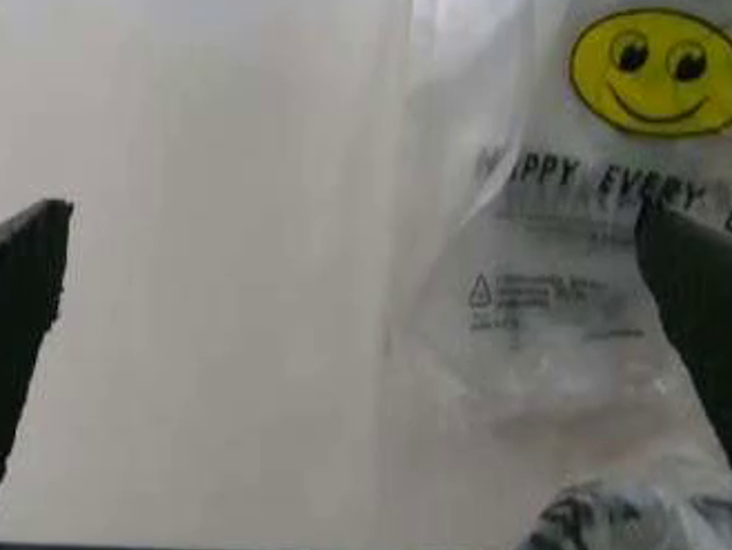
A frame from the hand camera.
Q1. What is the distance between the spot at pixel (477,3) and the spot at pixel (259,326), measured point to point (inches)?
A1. 8.9 in

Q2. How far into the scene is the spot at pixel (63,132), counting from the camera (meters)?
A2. 0.460 m

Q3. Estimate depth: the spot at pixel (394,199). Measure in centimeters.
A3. 45.8 cm

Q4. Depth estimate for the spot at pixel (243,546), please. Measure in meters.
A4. 0.585 m

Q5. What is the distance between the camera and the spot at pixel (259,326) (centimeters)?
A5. 52.3 cm

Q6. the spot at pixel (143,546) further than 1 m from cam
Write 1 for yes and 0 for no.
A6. 0

